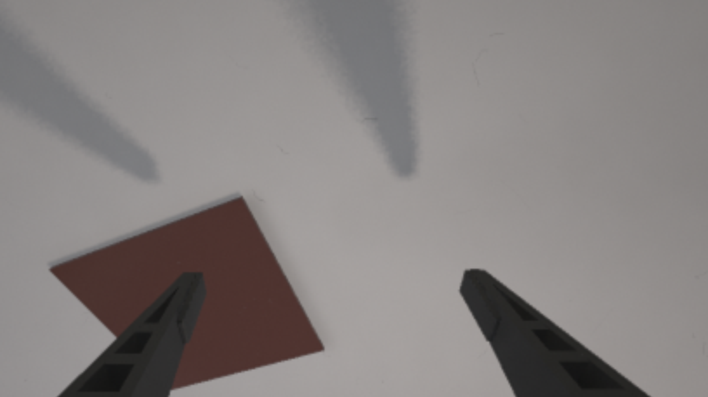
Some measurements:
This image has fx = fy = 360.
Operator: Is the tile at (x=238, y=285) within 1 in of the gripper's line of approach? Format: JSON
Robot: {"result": false}
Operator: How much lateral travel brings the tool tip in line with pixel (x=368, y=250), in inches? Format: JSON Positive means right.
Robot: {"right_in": 0.7}
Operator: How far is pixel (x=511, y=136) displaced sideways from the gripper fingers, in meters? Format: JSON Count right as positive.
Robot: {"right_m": 0.061}
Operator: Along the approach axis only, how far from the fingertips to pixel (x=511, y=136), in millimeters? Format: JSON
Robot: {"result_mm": 34}
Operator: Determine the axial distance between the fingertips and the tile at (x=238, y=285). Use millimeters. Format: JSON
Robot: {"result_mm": 32}
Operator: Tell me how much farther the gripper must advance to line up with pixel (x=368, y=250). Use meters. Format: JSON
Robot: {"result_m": 0.035}
